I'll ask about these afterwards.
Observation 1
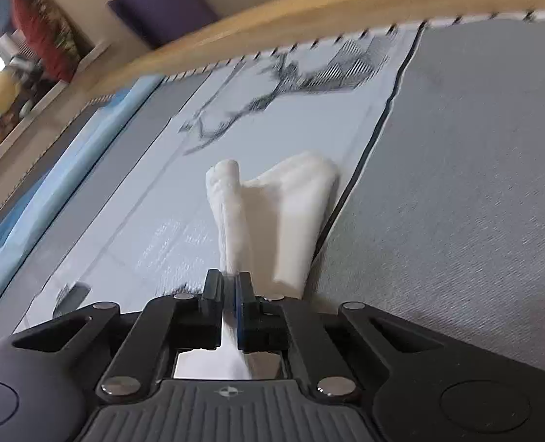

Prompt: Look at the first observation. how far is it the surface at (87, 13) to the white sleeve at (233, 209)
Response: Estimated: 117.9 cm.

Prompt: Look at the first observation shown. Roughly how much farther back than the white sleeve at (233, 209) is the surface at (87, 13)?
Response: I'd say 77.1 cm.

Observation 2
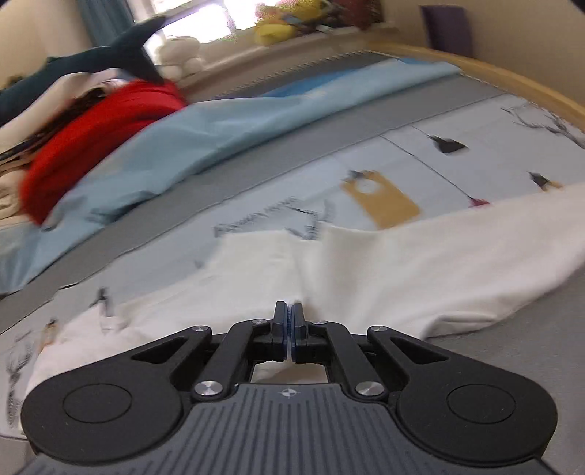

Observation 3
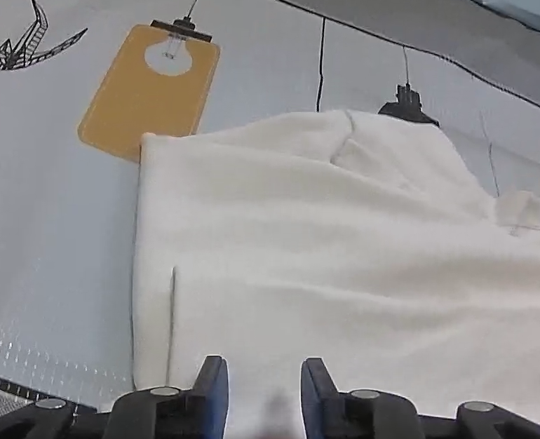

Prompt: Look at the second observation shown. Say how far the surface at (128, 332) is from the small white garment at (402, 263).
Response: My estimate is 34.3 cm.

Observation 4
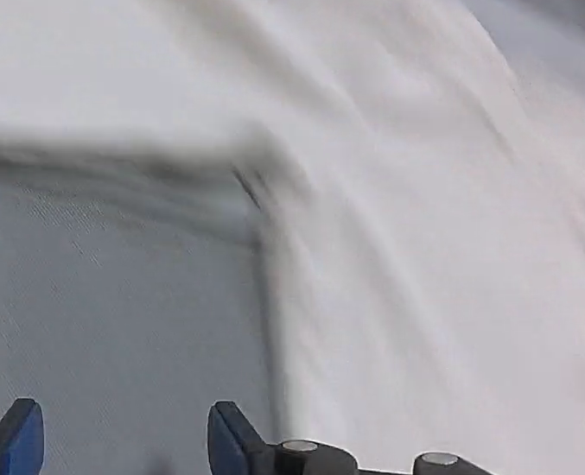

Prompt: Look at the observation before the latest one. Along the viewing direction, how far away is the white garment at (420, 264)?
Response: 25.5 cm.

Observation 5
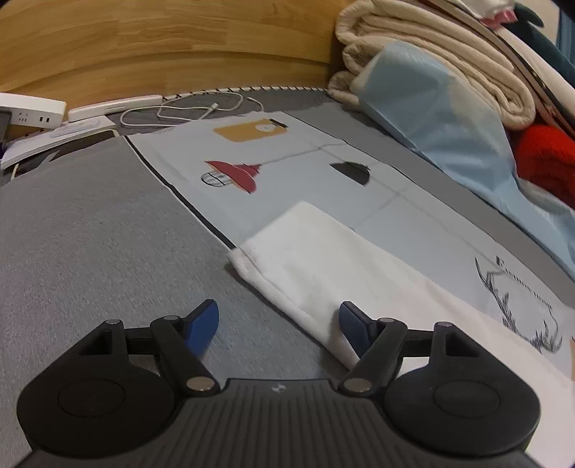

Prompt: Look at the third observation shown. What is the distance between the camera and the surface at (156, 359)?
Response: That's 20.0 cm.

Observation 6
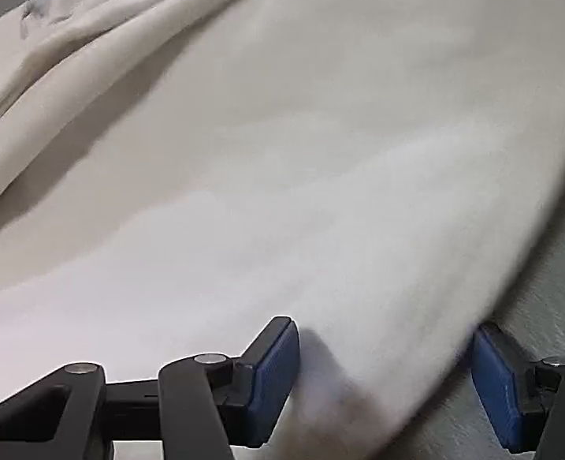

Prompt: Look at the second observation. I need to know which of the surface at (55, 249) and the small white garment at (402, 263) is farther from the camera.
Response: The surface at (55, 249), by depth.

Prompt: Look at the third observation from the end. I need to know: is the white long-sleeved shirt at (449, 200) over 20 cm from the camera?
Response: yes

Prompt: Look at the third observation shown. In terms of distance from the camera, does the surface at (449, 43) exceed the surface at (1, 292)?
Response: yes

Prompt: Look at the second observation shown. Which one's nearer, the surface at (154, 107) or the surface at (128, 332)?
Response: The surface at (128, 332) is nearer.

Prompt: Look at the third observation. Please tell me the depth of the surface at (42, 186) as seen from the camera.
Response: Its depth is about 23.5 cm.

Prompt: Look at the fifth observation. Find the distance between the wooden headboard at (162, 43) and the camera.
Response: I'd estimate 38.4 cm.

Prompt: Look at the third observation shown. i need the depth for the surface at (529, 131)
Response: Close to 39.6 cm.

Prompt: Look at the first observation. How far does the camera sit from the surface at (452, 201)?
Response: Roughly 17.2 cm.

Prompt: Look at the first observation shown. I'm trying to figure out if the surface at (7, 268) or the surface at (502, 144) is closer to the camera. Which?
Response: It's the surface at (502, 144).

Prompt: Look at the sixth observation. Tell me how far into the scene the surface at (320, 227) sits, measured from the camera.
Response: I'd estimate 15.5 cm.

